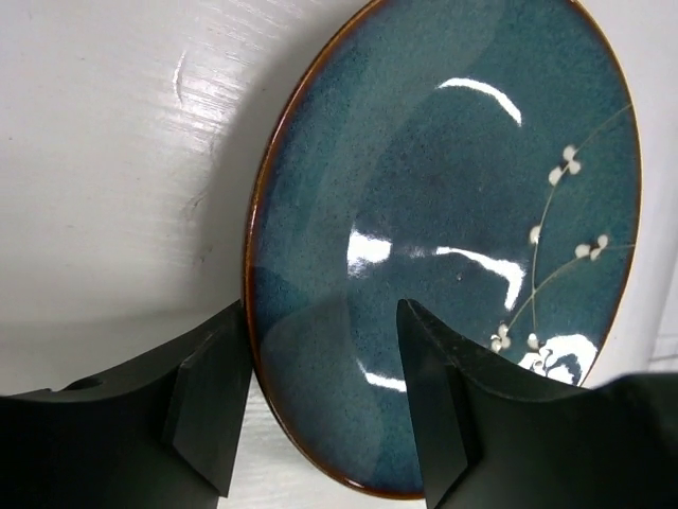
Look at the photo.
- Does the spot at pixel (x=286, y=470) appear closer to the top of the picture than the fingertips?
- no
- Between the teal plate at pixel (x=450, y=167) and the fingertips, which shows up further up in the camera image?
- the teal plate at pixel (x=450, y=167)
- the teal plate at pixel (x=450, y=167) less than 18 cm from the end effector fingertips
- yes
